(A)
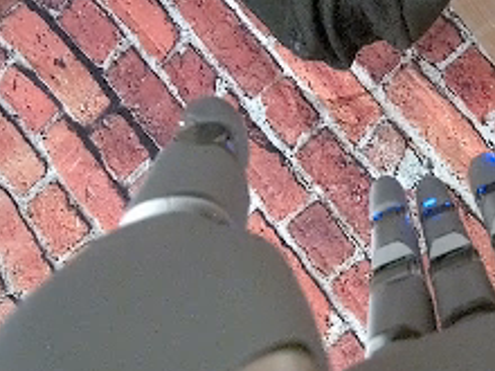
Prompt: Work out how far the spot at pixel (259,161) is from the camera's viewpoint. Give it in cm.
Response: Roughly 70 centimetres.

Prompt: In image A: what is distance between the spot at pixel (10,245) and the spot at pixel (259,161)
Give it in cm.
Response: Straight line: 39 centimetres.

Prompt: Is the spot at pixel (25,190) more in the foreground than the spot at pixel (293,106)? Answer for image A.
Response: no

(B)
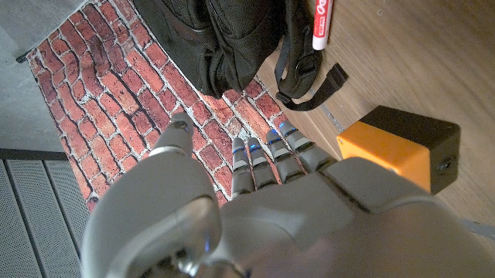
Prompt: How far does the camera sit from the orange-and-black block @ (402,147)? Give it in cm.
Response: Roughly 16 centimetres.

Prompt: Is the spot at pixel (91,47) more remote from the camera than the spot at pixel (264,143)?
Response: yes

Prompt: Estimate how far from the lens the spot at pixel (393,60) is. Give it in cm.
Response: About 17 centimetres.

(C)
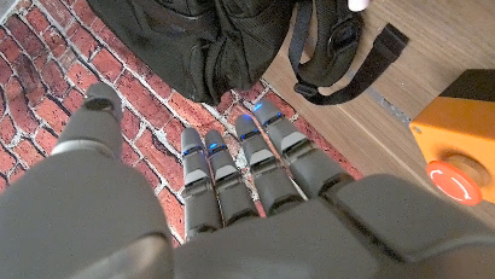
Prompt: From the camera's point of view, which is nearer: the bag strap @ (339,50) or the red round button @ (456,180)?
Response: The red round button sits closer.

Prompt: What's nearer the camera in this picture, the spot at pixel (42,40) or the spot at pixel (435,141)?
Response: Should be the spot at pixel (435,141).

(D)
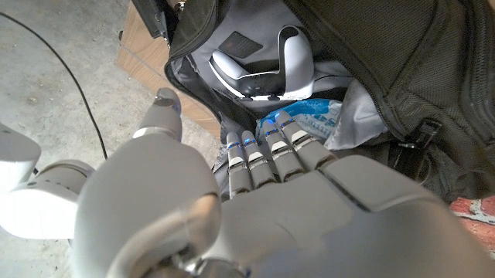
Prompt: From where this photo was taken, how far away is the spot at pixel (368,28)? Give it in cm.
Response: Close to 13 centimetres.

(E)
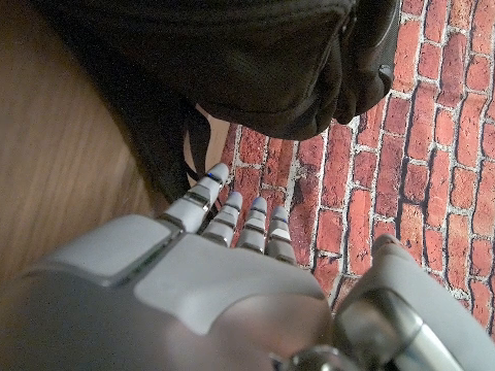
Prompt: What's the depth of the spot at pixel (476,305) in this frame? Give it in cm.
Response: Approximately 48 centimetres.

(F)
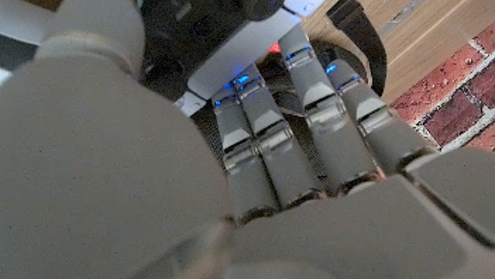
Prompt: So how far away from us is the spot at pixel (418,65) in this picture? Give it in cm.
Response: It's roughly 49 centimetres from the lens.

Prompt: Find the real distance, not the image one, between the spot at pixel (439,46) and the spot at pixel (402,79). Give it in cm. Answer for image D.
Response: About 3 centimetres.

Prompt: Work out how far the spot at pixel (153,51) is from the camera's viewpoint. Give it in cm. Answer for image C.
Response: It's 37 centimetres away.

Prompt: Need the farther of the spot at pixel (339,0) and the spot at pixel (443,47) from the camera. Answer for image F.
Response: I think the spot at pixel (443,47).

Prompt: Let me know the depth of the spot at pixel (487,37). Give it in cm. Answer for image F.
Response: Looks like 51 centimetres.

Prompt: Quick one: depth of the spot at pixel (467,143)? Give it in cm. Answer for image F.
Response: It's 52 centimetres away.

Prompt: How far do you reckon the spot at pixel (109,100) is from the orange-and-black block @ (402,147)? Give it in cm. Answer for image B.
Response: About 91 centimetres, straight-line.

